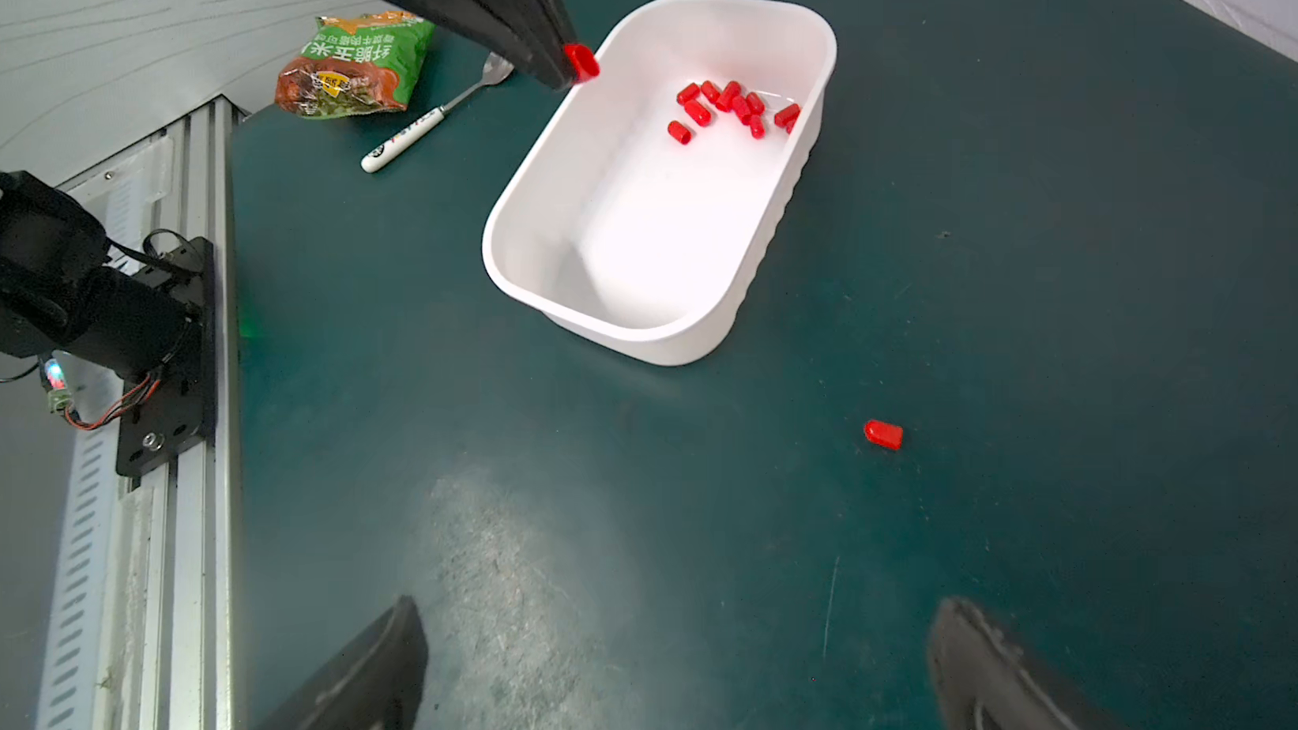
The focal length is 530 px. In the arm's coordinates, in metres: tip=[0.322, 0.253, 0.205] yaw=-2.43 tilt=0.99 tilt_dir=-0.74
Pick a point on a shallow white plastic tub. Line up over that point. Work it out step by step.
Shallow white plastic tub: pixel (633, 223)
Going straight down, the gripper lands at: (741, 655)
Error right in the image ≈ -0.063 m
Error up in the image ≈ 0.264 m
Image right, in the arm's axes = (cos(yaw), sin(yaw)) = (cos(-2.43), sin(-2.43)) = (-0.757, -0.653)
Image up, in the arm's axes = (-sin(yaw), cos(yaw)) = (0.653, -0.757)
Move = error right · image right + error up · image up = -0.063 · (-0.757, -0.653) + 0.264 · (0.653, -0.757) = (0.220, -0.159) m
New position = tip + move = (0.322, 0.253) + (0.220, -0.159) = (0.542, 0.094) m
Length of the move = √(0.220² + (-0.159)²) = 0.271 m
Lined up before moving (within 0.02 m)? 0.271 ≥ 0.02, so no
